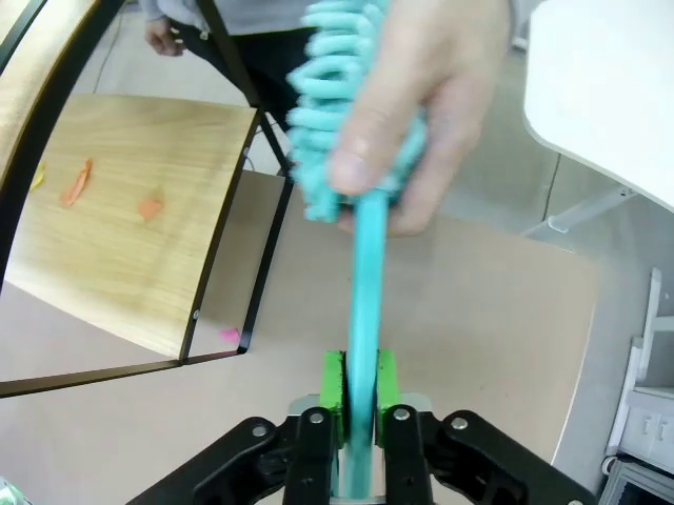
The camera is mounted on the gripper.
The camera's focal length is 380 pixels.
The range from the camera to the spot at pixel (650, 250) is one hundred twenty-four centimetres.
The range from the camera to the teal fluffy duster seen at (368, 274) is fourteen centimetres.
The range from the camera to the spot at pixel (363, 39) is fifteen centimetres.
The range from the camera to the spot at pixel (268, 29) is forty-seven centimetres.
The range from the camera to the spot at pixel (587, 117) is forty-five centimetres.
